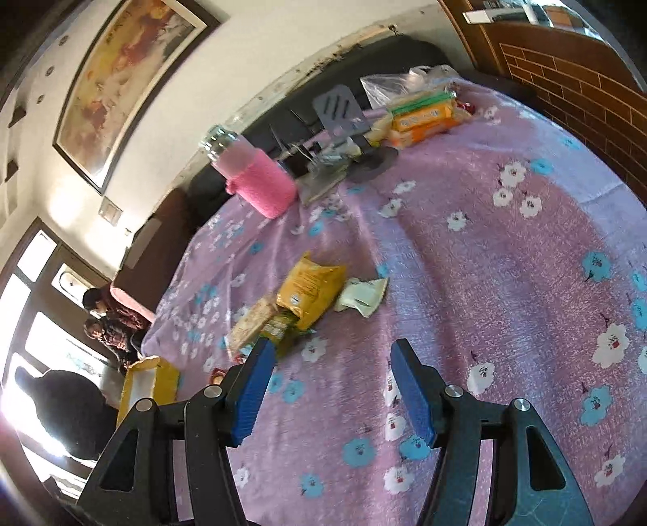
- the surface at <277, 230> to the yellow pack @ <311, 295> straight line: 19.2 centimetres
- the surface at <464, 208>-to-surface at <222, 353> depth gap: 10.3 centimetres
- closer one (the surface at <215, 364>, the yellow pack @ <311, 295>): The yellow pack @ <311, 295>
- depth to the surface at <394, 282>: 18.2 centimetres
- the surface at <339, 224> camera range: 28.0 centimetres
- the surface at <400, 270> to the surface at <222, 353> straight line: 24.1 centimetres
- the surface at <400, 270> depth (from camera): 19.0 centimetres
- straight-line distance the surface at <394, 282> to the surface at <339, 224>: 12.2 centimetres
